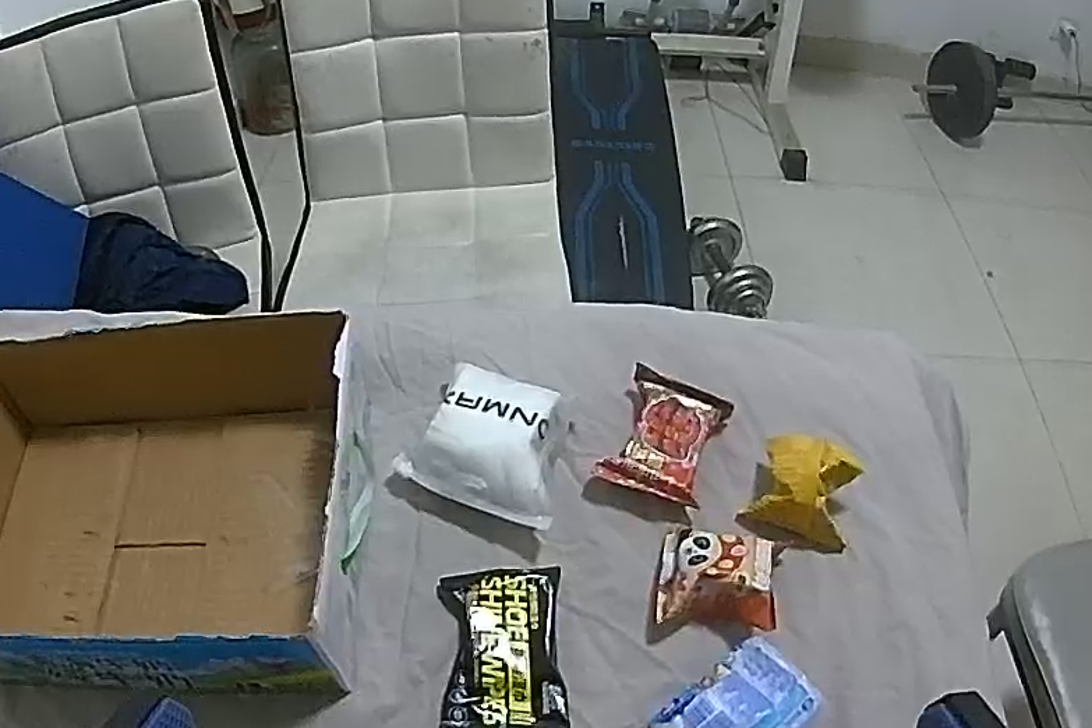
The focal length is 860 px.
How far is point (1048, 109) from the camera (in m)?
2.373
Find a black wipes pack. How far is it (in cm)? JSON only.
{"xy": [506, 656], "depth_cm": 57.6}
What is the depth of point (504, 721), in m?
0.551
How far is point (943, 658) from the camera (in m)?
0.570
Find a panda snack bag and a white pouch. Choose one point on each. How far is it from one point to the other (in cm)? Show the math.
Panda snack bag: at (711, 579), depth ≈ 57.0 cm
White pouch: at (488, 442), depth ≈ 62.0 cm
Offset in the image plane ≈ 17.9 cm
Depth offset = 62.0 - 57.0 = 5.0 cm
Total distance = sqrt(offset in the image plane^2 + depth offset^2) = sqrt(17.9^2 + 5.0^2) = 18.6 cm
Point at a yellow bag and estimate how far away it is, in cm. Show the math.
Position in the image: (802, 491)
Edges: (790, 535), (826, 440)
Apparent span = sqrt((826 - 790)^2 + (535 - 440)^2) = 102 px
Physical span ≈ 7.6 cm
Distance = focal length * physical span / apparent span = 860 * 7.6 / 102 = 64.1 cm
